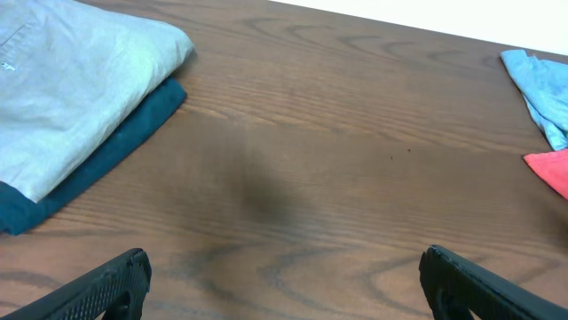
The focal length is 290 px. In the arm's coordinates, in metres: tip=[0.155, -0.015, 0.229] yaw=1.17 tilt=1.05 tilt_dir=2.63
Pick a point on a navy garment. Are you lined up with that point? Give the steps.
Navy garment: at (24, 213)
Where the gripper would land if lowered vertically: below the image
Error right in the image ≈ -0.224 m
Error up in the image ≈ 0.087 m
Image right, in the arm's axes = (cos(yaw), sin(yaw)) = (cos(1.17), sin(1.17)) = (0.390, 0.921)
Image up, in the arm's axes = (-sin(yaw), cos(yaw)) = (-0.921, 0.390)
Move = error right × image right + error up × image up = -0.224 × (0.390, 0.921) + 0.087 × (-0.921, 0.390) = (-0.167, -0.172) m
Target = tip + move = (0.155, -0.015) + (-0.167, -0.172) = (-0.012, -0.187) m
Length of the move = √((-0.167)² + (-0.172)²) = 0.240 m
Lined up (within 0.02 m)? 0.240 ≥ 0.02, so no
